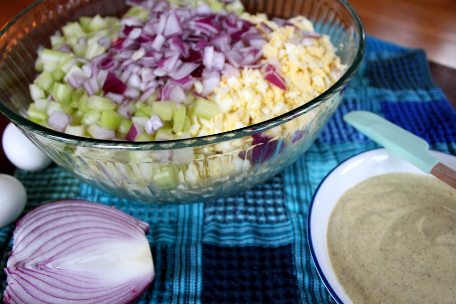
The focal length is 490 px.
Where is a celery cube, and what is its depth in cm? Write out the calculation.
Location: (178, 118)
Endpoints: (176, 132), (180, 104)
Size in the image = sqrt((180 - 176)^2 + (132 - 104)^2) = 28 px
Actual size: about 1.8 cm
Distance from the camera = focal length * actual size / size in the image = 490 * 1.8 / 28 = 31.5 cm
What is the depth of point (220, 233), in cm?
32.9
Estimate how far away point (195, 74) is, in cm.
34.1
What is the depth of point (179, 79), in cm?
33.3
